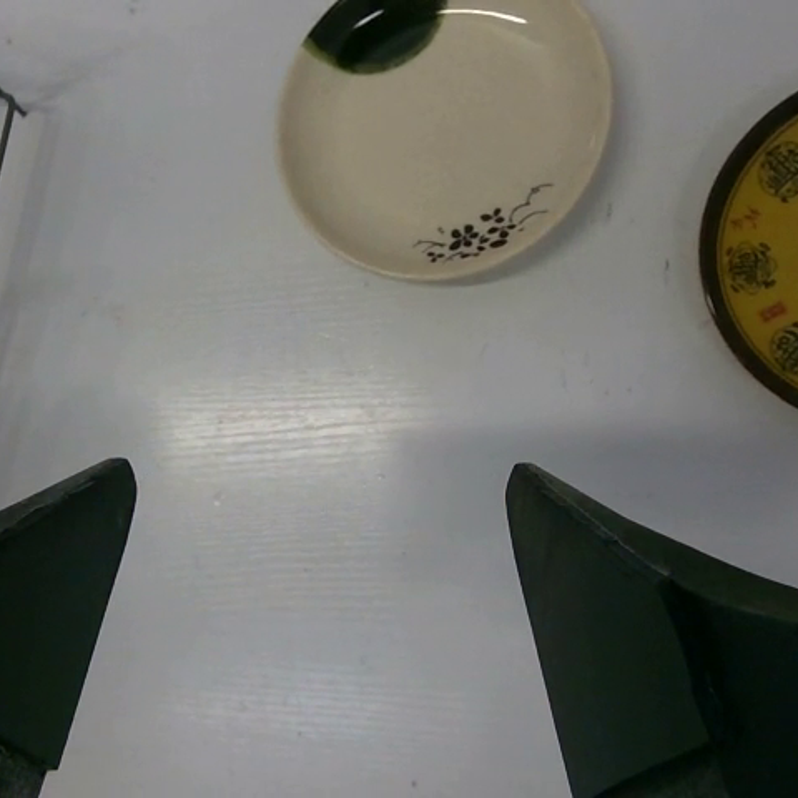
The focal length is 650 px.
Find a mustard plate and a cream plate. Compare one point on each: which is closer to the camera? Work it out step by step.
Mustard plate: pixel (793, 250), depth ≈ 26.7 cm
Cream plate: pixel (444, 125), depth ≈ 30.5 cm
Comparison: 26.7 < 30.5
Answer: mustard plate
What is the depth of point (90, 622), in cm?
12.7
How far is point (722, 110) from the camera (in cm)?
27.8
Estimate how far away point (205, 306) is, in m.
0.339
